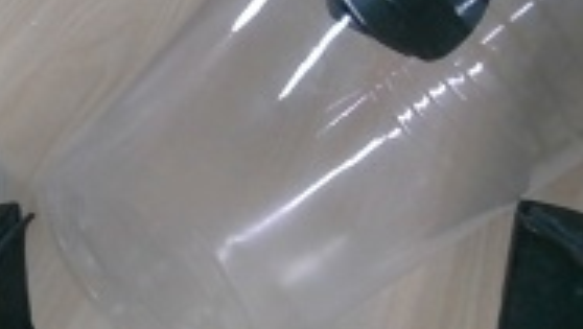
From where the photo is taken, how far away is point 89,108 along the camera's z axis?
0.793 feet

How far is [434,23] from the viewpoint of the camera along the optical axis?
134 mm

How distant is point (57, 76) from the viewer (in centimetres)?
25.4

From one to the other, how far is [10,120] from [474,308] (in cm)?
16.9

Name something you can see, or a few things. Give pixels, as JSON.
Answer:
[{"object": "cup", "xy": [249, 167]}]

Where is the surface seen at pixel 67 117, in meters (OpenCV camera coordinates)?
(-0.081, -0.017, 0.239)

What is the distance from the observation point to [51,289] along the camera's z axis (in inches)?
7.50

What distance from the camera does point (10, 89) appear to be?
9.88 inches

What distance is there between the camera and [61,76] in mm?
254

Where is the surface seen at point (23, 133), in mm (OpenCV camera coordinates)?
(-96, -11, 235)

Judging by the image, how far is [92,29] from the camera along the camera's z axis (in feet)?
0.892

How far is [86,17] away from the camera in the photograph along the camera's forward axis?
0.278m
